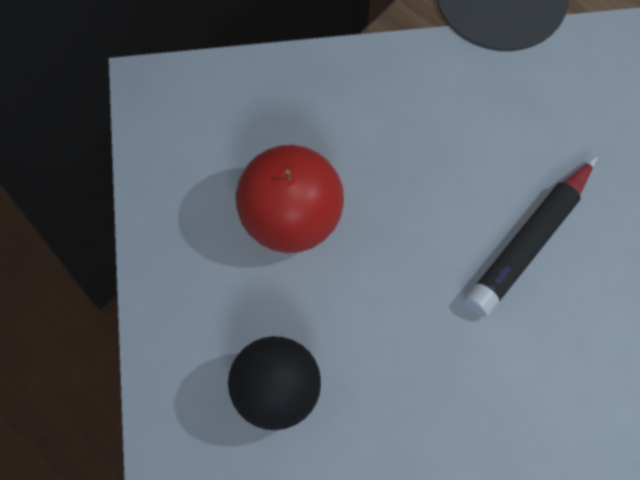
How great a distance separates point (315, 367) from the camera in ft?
1.885

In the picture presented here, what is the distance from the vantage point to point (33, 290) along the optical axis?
5.031ft

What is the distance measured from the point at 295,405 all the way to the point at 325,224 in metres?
0.115

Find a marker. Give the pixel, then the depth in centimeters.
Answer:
(527, 242), 62.5 centimeters

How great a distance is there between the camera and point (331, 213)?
0.601 metres

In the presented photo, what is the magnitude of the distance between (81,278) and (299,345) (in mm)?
872

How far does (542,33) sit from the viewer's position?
69.7cm

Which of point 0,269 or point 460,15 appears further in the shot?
point 0,269

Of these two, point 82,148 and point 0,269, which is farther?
point 0,269

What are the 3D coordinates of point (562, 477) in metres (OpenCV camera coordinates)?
(0.149, 0.146, 0.591)

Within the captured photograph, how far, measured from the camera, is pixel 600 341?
0.621 meters

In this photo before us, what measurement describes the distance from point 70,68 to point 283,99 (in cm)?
40.9

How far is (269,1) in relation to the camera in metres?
1.258

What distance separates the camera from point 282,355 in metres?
0.563

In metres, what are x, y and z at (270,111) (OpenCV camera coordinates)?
(-0.035, -0.091, 0.680)

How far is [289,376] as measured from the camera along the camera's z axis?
0.558m

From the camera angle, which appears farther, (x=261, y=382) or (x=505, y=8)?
(x=505, y=8)

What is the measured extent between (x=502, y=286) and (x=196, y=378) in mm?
205
